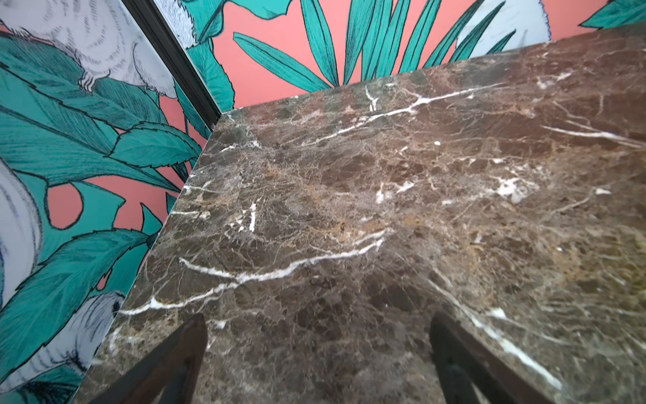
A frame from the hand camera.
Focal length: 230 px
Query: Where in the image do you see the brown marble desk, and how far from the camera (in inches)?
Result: (350, 210), 9.5 inches
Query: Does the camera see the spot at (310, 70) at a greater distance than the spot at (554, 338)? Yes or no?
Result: yes
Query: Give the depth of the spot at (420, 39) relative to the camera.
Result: 14.8 inches.
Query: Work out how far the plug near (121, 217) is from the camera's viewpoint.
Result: I don't see a plug.
